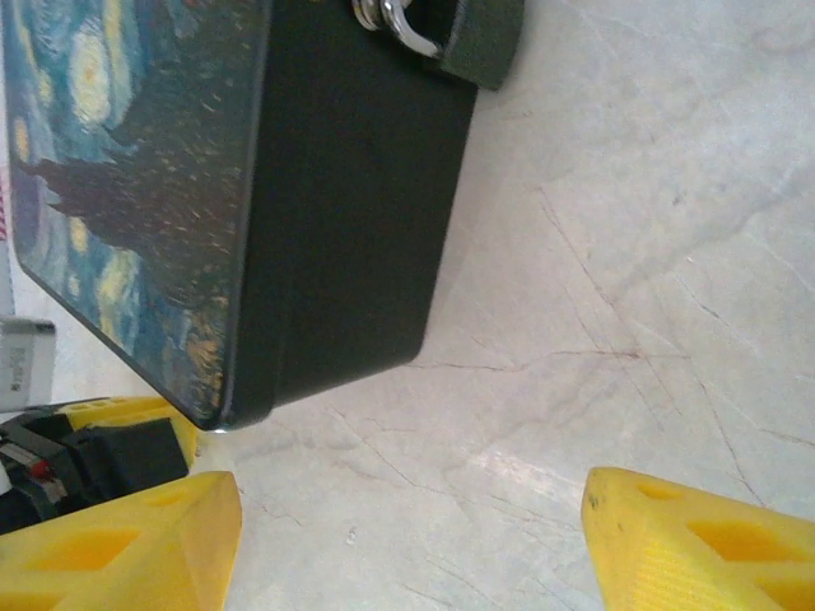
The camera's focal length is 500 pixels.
[INFO] the padlock at (474, 36) offset from the gripper tips along pointing direction (centimetres): 9
[INFO] TCP-closest the black box at (344, 191) or the silvery shackle at (397, 23): black box
[INFO] the padlock at (474, 36) lateral side vs the fingertips: right
